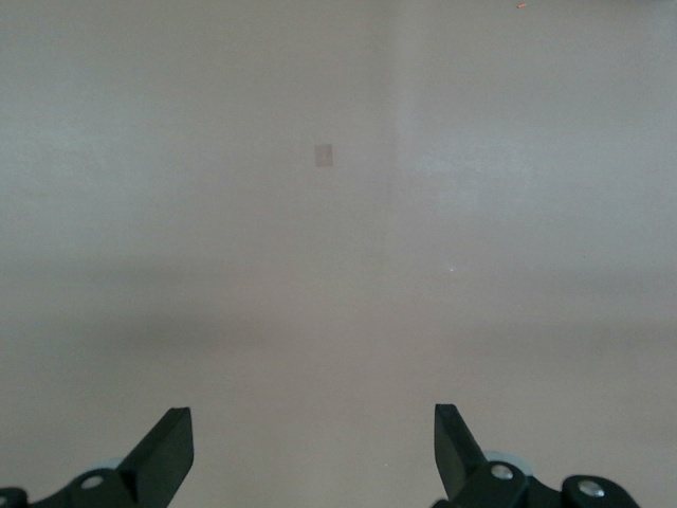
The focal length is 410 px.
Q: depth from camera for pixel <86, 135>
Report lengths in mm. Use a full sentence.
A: From where the picture was taken, pixel <86, 135> is about 536 millimetres away.
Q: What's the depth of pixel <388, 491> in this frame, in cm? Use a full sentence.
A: In this image, the depth of pixel <388, 491> is roughly 63.9 centimetres.
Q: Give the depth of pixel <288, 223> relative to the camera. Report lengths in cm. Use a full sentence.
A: From the viewpoint of this photo, pixel <288, 223> is 57.2 centimetres away.
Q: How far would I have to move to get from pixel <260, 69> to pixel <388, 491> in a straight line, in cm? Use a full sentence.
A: Measured point to point, pixel <260, 69> and pixel <388, 491> are 65.0 centimetres apart.
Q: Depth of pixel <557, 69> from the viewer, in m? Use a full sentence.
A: The camera sees pixel <557, 69> at a depth of 0.568 metres.
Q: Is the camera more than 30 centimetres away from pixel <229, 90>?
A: yes
